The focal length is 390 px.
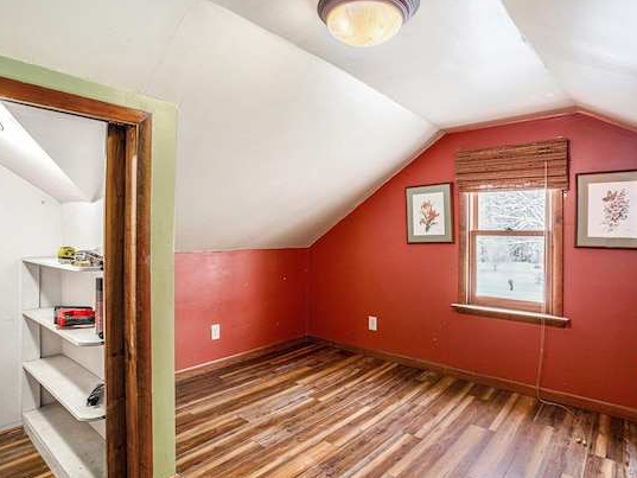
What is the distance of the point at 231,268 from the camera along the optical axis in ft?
12.0

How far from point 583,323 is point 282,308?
261 centimetres

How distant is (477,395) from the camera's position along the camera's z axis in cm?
299

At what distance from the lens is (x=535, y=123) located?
294 centimetres

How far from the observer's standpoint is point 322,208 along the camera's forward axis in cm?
359

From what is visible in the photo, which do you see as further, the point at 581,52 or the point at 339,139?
the point at 339,139

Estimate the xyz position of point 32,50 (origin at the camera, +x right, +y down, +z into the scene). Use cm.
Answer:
(-102, -67, 137)

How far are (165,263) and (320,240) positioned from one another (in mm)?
2581

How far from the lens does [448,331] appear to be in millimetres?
3390

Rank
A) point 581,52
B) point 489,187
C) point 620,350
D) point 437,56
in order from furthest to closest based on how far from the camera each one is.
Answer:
1. point 489,187
2. point 620,350
3. point 437,56
4. point 581,52

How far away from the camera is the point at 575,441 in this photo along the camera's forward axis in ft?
7.69

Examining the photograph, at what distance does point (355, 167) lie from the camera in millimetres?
3175

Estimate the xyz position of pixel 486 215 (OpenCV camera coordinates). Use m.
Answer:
(1.38, -0.19, 3.26)

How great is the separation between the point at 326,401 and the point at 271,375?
691mm

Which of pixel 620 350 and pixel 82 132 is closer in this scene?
pixel 82 132

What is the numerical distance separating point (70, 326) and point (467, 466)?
2.25m

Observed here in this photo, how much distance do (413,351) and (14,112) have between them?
333cm

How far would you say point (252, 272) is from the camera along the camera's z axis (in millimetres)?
3829

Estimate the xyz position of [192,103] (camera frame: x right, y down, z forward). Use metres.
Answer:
(-0.61, -0.66, 1.89)

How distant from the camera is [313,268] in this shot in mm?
4361

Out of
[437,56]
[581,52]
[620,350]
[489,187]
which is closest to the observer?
[581,52]

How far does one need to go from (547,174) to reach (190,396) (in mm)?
3089

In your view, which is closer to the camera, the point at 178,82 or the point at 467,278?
the point at 178,82
